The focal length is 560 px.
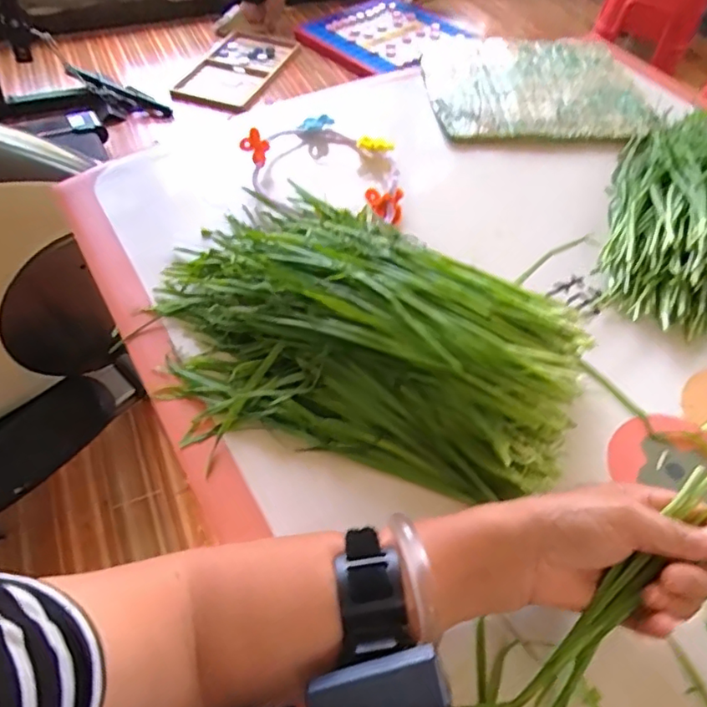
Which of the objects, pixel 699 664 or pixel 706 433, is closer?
pixel 699 664

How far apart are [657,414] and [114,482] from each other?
903 millimetres

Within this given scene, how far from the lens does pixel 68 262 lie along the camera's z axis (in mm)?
916

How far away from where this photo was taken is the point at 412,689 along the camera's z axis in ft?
0.890

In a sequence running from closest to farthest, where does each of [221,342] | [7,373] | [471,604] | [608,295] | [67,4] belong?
1. [471,604]
2. [221,342]
3. [608,295]
4. [7,373]
5. [67,4]

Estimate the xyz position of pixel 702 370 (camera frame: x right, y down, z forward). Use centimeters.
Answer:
(29.2, 1.4, 47.0)

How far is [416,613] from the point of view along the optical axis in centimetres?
30.1

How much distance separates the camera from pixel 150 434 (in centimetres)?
109.6

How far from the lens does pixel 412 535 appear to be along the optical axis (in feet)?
1.049

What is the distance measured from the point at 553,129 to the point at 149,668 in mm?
674

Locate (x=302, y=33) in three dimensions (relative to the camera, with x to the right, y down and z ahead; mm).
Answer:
(-201, -1270, 2233)

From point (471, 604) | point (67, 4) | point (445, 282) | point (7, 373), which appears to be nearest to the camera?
point (471, 604)

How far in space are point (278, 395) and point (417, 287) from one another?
13.0 centimetres

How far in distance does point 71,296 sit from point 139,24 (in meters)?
2.049

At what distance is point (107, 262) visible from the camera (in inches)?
23.53

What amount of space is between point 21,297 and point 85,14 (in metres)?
1.949

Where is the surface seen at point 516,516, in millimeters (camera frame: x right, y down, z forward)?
(92, 92, 318)

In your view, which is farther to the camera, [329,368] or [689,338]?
[689,338]

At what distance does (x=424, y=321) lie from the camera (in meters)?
0.392

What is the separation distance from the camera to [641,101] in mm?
720

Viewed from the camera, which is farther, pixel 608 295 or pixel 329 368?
pixel 608 295

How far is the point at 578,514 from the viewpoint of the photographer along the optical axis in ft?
1.015

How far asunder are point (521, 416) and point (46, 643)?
286 mm
